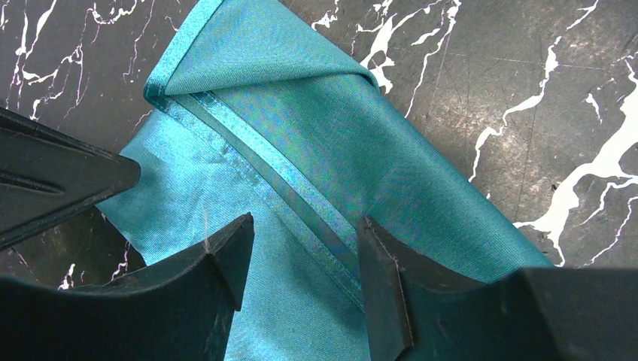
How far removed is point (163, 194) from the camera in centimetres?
18.9

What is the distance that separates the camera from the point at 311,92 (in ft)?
0.49

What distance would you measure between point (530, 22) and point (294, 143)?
10.9cm

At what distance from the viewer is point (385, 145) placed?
0.14 m

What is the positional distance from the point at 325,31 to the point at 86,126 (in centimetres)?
18.3

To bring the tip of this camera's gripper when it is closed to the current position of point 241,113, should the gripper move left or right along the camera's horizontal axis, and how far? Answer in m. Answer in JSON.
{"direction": "left", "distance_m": 0.031}

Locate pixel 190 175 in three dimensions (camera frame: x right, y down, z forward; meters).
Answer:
(-0.072, -0.005, 0.183)

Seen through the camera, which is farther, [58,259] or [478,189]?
[58,259]

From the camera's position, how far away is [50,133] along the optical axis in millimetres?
137

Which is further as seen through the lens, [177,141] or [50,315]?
[177,141]

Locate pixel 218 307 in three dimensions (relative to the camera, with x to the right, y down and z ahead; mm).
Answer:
(-30, 37, 96)

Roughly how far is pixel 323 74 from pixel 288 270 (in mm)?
98

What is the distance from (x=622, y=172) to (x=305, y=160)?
0.12 meters

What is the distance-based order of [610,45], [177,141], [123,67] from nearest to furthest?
[610,45]
[177,141]
[123,67]

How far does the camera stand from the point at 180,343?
0.07 metres

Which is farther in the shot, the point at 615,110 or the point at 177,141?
the point at 177,141

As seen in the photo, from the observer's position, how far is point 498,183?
13.5cm

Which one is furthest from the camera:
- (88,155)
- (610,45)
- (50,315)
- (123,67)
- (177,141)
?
(123,67)

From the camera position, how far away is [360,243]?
136 millimetres

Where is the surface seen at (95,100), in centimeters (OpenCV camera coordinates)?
(-15.4, -5.7, 22.1)

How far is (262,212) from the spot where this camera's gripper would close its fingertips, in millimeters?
30

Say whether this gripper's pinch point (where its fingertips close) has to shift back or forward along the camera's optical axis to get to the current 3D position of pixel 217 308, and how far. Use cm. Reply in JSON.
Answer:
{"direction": "back", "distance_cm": 5.3}

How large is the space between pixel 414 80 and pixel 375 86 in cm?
1.7

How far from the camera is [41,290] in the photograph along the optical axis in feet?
0.13

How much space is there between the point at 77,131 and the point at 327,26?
0.20 m

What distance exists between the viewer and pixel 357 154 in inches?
5.79

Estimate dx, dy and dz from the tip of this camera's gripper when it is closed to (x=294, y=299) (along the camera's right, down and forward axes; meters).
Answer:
(-0.005, 0.042, 0.018)
